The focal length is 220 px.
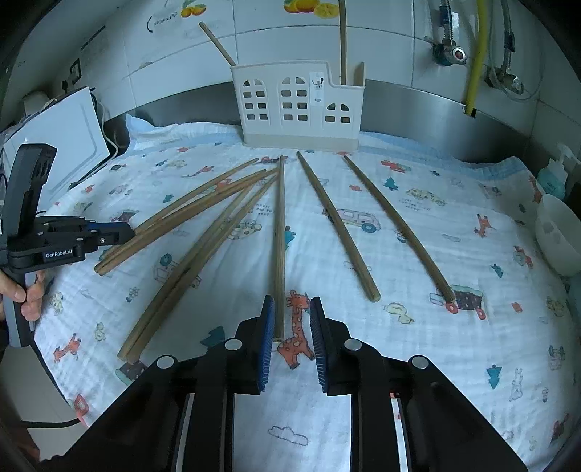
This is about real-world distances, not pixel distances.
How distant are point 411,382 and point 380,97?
413 millimetres

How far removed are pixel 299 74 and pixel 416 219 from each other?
235mm

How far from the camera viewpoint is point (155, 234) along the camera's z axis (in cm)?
20.5

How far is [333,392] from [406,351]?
0.081m

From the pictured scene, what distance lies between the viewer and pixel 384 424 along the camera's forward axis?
0.134 ft

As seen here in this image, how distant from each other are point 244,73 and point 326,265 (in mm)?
289

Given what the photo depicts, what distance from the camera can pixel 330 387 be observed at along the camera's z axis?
0.208ft

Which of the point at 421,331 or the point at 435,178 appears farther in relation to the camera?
the point at 435,178

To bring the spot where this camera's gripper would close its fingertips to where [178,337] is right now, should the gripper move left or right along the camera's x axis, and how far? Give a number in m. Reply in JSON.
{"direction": "left", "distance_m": 0.078}

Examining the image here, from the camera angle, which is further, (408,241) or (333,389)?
(408,241)

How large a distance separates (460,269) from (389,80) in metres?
0.349

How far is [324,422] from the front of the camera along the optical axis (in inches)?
3.69

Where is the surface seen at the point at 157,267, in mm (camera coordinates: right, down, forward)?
(-119, 18, 175)

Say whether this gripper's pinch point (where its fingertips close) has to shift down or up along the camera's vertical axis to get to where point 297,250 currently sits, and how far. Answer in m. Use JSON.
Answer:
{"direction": "up", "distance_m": 0.034}

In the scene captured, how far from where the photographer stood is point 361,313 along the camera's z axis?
140 millimetres

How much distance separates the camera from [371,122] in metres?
0.345

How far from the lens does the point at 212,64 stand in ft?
1.072

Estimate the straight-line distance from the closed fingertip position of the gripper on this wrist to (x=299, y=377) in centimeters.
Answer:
4.2

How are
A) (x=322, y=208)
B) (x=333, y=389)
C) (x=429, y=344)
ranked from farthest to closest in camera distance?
(x=322, y=208) → (x=429, y=344) → (x=333, y=389)

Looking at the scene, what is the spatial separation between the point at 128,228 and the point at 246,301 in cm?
15.8

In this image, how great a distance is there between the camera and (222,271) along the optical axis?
16.9 centimetres

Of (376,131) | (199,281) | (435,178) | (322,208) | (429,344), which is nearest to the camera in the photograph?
(429,344)

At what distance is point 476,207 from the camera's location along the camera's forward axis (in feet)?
0.695

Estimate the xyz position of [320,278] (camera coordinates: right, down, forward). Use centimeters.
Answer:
(2.2, 2.3, 16.1)

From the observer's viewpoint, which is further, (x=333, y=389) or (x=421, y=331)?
(x=421, y=331)

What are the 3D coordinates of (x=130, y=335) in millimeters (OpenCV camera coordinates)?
(-122, 68, 129)

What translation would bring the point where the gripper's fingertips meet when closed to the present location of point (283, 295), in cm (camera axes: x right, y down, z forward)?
(-0.6, -0.3, 2.4)
